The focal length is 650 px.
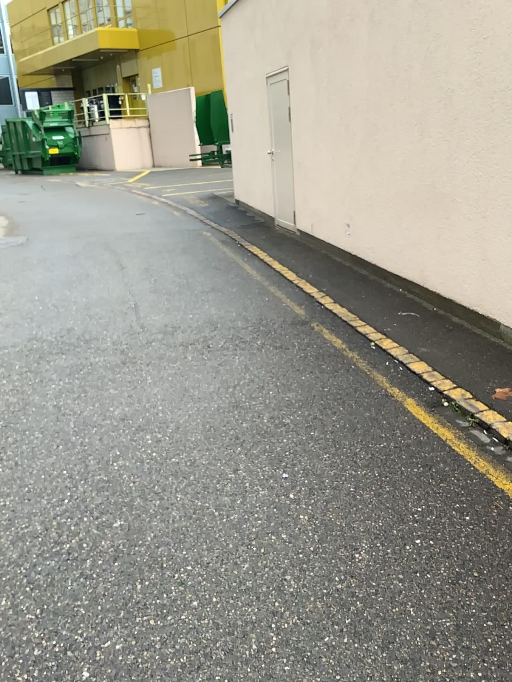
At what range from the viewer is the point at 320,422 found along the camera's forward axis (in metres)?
3.59

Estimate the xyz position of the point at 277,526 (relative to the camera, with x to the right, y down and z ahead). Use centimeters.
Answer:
(9, 76, 269)

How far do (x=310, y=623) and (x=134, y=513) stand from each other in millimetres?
973

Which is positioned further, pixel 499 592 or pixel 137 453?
pixel 137 453

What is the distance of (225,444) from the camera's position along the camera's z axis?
11.1 ft

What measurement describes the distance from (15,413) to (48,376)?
1.84 feet

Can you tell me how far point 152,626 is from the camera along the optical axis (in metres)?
2.16

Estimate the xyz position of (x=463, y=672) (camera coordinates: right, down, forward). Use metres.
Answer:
(0.62, 0.99, 1.95)

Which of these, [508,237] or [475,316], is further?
[475,316]

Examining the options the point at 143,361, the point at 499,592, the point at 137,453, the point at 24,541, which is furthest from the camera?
the point at 143,361

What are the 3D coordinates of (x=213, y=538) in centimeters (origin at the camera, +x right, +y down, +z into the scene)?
(-17, 79, 262)

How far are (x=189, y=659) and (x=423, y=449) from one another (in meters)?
1.67

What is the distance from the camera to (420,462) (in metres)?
3.14

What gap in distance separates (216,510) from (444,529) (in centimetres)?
95

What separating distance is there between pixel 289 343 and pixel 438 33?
2.53 m

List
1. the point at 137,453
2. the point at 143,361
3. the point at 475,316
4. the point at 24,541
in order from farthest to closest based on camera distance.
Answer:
1. the point at 475,316
2. the point at 143,361
3. the point at 137,453
4. the point at 24,541

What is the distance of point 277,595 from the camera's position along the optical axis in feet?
7.49

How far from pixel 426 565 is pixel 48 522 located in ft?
5.06

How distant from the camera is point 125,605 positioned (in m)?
2.27

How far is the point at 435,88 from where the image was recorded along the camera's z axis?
4.86m

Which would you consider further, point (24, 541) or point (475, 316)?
point (475, 316)

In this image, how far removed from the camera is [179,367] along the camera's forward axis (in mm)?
4417

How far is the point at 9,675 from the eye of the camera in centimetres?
202
